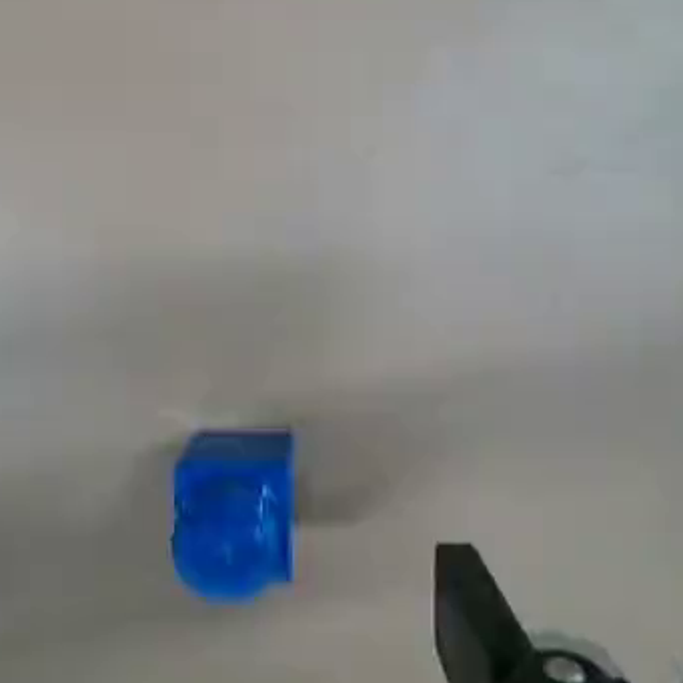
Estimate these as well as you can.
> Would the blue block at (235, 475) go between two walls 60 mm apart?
yes
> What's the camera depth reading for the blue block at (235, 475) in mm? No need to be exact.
Close to 218 mm.
